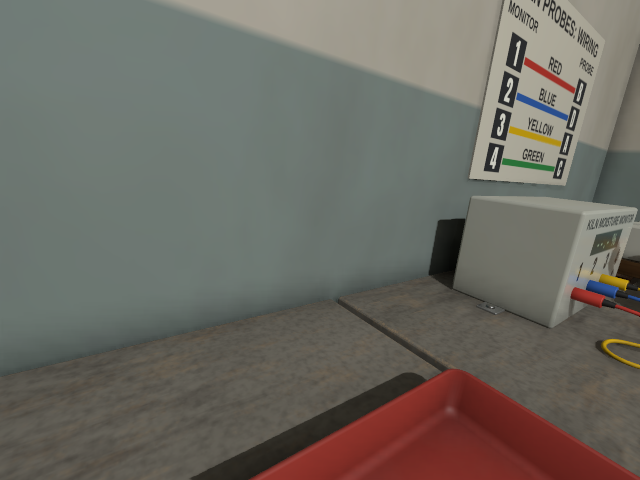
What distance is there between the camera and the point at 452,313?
0.353m

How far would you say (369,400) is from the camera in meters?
0.211

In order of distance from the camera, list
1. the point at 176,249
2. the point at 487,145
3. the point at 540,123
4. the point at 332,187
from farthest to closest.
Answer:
the point at 540,123 → the point at 487,145 → the point at 332,187 → the point at 176,249

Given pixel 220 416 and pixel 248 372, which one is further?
pixel 248 372

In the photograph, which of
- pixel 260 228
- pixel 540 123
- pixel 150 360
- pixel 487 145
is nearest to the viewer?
pixel 150 360

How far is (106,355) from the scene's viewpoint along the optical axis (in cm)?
23.3

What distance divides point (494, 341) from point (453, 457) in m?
0.164

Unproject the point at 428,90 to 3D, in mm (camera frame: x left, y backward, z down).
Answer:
(-134, -379, -184)

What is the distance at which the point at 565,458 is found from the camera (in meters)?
0.153

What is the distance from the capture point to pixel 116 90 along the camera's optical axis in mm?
206

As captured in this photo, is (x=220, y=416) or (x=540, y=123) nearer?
(x=220, y=416)

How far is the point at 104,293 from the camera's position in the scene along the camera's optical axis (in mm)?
232

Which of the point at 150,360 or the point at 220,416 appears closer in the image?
the point at 220,416

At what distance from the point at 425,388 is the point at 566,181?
2.530 feet

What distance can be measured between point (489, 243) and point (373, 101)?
0.721ft

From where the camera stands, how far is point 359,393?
0.711ft

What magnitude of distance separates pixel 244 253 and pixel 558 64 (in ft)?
2.127

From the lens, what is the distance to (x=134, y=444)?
166mm

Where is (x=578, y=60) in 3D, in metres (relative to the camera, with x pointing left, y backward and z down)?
(-0.497, -0.592, -0.345)

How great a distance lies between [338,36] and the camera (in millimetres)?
291

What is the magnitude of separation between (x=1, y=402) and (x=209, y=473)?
14.0 centimetres

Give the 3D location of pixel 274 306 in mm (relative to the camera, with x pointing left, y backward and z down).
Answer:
(48, -325, 70)

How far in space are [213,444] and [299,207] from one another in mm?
208
